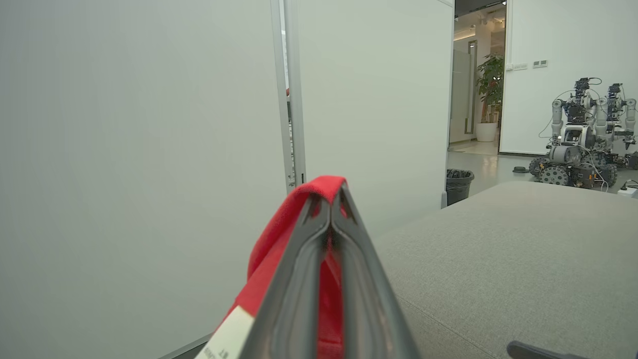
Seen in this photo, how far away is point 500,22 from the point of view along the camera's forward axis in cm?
384.8

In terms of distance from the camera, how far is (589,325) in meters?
0.351

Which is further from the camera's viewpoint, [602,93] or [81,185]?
[602,93]

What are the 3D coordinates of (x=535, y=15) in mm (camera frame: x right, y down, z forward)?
(2845, -2156, 3076)

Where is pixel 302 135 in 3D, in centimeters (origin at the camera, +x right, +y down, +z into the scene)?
(-5.4, -14.9, 84.7)

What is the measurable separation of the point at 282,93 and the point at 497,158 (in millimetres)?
3814

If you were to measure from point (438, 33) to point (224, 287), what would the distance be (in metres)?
1.429

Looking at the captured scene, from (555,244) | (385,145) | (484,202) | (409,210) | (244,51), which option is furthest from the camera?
(409,210)

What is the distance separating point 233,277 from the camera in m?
0.774

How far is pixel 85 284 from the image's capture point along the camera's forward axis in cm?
55.4

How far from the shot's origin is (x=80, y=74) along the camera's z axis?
491 millimetres

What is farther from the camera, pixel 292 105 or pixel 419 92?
pixel 419 92

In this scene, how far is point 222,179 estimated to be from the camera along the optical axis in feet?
2.326

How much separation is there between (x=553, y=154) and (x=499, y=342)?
2.566 metres

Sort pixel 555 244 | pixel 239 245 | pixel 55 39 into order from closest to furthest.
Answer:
pixel 55 39, pixel 555 244, pixel 239 245

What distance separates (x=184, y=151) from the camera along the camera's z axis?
25.22 inches

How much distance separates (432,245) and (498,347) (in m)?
0.263

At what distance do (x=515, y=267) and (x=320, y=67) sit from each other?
0.766 m

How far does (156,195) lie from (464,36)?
17.466 ft

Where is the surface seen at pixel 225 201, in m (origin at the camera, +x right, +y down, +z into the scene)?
(-0.266, 0.063, 0.726)

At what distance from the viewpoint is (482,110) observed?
441.0 cm

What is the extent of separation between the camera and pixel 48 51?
0.455 metres

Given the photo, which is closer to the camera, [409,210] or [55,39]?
[55,39]
